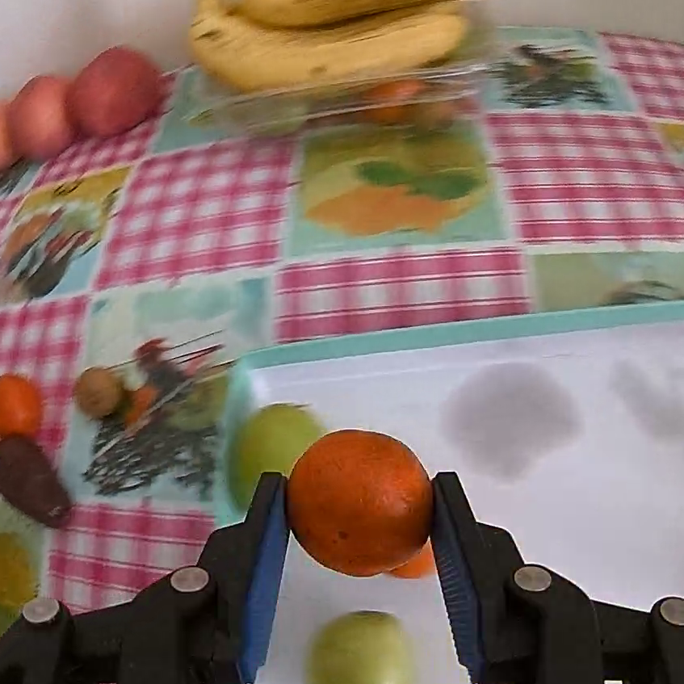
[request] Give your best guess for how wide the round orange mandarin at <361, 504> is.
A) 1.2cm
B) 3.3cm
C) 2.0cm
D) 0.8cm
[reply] B) 3.3cm
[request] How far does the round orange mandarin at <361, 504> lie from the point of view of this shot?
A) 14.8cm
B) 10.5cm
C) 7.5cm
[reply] B) 10.5cm
